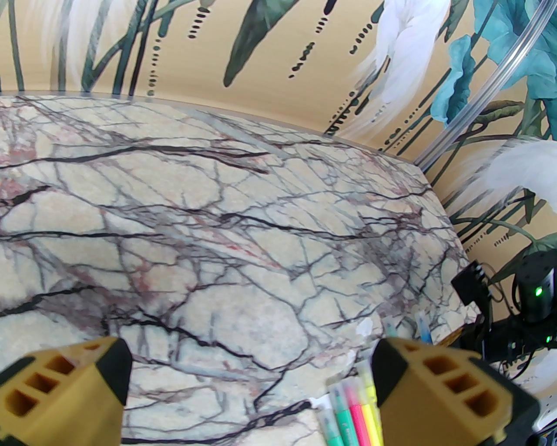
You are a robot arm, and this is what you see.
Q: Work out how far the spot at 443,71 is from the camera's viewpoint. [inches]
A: 19.8 inches
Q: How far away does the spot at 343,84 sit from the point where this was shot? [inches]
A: 19.9 inches
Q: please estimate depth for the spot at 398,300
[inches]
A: 15.2 inches
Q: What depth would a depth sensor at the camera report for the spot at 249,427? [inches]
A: 8.2 inches
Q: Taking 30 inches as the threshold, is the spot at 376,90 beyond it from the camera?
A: No
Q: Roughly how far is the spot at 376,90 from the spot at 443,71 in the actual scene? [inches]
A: 8.1 inches
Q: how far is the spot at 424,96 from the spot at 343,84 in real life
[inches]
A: 9.8 inches
